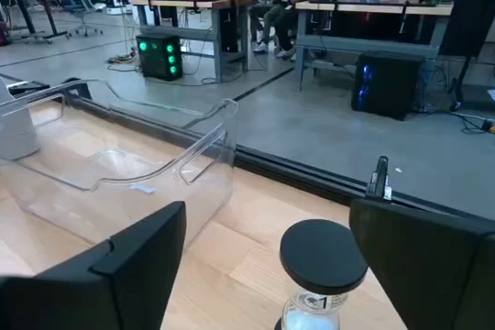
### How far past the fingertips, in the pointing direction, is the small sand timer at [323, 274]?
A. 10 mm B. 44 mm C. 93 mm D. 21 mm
D.

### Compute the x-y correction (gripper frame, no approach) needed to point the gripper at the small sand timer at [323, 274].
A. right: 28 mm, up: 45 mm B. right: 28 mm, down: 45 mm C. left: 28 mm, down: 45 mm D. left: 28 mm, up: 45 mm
B.

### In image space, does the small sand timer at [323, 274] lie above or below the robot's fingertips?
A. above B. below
B.

